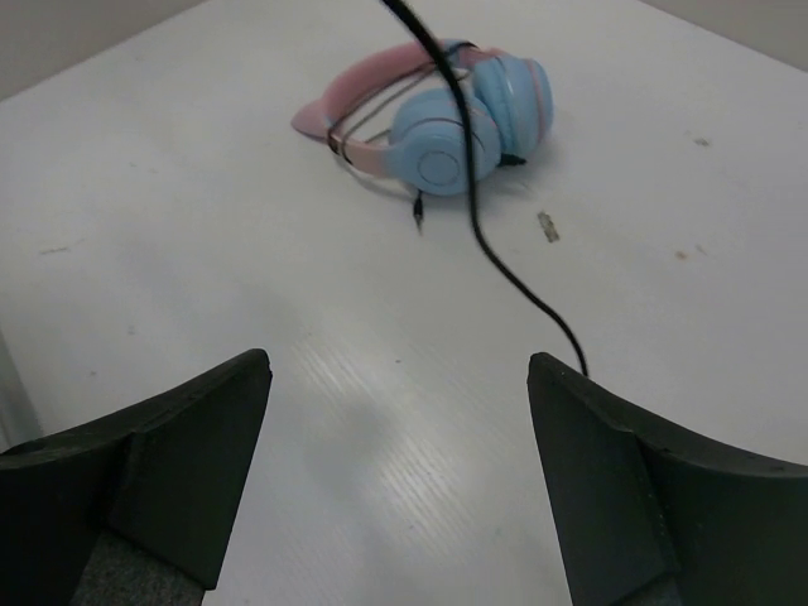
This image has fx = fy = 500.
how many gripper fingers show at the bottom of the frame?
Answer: There are two gripper fingers.
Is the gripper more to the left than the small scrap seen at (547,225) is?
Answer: yep
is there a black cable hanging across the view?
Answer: Yes, a black cable runs across it.
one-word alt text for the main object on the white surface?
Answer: Headphones
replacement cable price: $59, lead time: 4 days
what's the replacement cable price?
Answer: The replacement cable costs $59.
